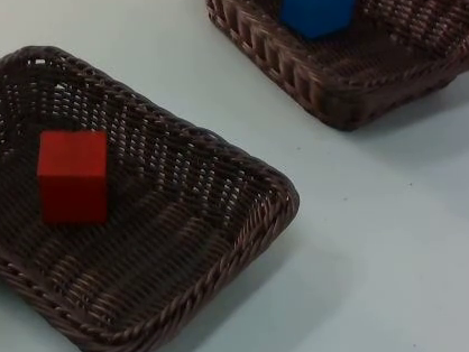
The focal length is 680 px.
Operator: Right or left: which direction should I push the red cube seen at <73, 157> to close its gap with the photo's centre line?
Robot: right
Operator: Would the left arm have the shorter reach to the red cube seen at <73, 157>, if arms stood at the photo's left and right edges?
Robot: yes
